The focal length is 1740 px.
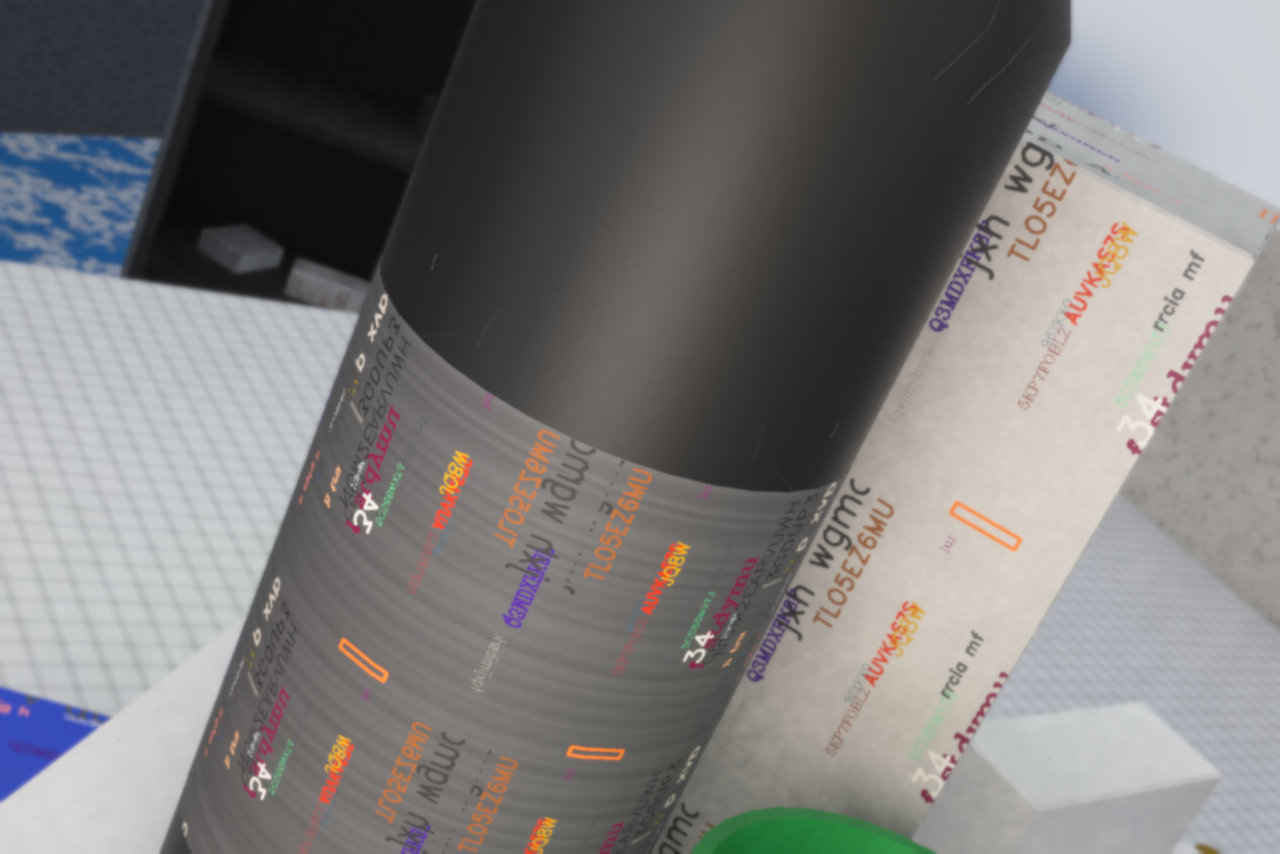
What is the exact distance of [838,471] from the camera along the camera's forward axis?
28.4 centimetres

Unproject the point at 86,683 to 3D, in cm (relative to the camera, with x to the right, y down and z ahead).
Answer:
(-26.3, 12.2, 82.8)

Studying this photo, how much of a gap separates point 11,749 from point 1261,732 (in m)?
0.97

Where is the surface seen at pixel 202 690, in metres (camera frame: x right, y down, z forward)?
(-0.107, 0.065, 0.427)

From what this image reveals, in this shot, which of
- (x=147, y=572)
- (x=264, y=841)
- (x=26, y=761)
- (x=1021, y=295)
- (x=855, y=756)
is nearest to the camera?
(x=264, y=841)

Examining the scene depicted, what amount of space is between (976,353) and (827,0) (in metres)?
0.12

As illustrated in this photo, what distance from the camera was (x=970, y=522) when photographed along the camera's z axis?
341mm

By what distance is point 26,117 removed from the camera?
148.92 inches

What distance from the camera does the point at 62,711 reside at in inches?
28.11

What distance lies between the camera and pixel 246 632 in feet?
1.03

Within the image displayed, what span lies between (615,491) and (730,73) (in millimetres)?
65

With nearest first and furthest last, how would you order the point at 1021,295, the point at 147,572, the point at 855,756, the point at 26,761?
the point at 1021,295, the point at 855,756, the point at 26,761, the point at 147,572

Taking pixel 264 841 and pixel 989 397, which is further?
pixel 989 397

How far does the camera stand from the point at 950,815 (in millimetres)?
459

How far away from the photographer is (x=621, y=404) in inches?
10.11

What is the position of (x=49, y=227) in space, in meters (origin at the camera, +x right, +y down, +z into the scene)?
(-1.168, -0.395, 3.443)

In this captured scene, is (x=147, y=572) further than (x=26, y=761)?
Yes

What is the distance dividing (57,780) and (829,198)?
0.23 metres

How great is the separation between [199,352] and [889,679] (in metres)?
0.89

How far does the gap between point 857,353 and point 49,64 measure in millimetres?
3801

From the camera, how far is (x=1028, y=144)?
32.0 cm

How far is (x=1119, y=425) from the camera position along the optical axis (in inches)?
12.79

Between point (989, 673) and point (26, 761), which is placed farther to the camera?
point (26, 761)
